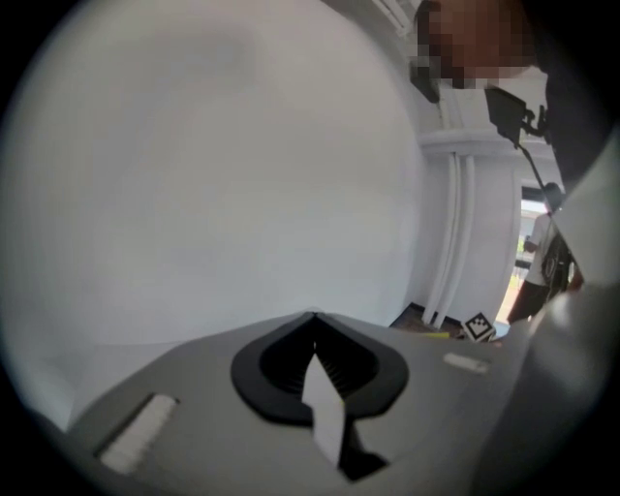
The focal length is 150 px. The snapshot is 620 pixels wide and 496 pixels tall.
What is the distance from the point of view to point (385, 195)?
2.381 ft

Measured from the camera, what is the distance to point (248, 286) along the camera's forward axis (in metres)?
0.395

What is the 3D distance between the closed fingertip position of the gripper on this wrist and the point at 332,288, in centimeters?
52.6

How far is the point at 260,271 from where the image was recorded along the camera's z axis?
409mm

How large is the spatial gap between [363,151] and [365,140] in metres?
0.061

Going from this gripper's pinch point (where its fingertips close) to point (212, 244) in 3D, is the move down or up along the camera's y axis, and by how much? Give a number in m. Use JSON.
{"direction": "up", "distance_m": 0.058}

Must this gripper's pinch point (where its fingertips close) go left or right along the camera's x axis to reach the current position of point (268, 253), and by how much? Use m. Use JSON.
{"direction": "left", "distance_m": 0.129}

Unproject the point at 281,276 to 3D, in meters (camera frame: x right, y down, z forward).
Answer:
(-0.093, 0.096, 0.455)

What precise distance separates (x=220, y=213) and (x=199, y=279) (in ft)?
0.574

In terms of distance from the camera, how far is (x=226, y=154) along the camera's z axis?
29.2 centimetres

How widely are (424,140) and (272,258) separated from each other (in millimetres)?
1653

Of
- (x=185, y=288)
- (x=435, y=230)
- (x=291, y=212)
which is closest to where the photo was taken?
(x=185, y=288)

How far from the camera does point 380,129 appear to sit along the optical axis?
0.612 metres

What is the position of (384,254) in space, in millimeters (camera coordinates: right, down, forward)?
(449, 49, 838)

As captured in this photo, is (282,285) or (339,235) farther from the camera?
(339,235)

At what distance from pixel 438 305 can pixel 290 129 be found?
2.140 m

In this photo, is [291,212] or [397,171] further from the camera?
[397,171]

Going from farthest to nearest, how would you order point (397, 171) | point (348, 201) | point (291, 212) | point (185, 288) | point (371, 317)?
point (371, 317) → point (397, 171) → point (348, 201) → point (291, 212) → point (185, 288)

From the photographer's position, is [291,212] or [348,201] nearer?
[291,212]

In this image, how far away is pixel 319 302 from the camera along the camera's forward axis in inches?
23.00

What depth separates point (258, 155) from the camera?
1.105ft

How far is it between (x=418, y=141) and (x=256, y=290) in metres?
1.671

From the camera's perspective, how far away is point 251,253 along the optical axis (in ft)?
1.256

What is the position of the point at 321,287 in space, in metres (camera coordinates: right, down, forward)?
(0.042, 0.164, 0.570)

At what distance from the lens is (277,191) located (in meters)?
0.390

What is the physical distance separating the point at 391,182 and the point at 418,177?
0.615 metres

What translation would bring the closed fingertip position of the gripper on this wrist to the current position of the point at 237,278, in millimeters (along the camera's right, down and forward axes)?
(-208, 35, 264)
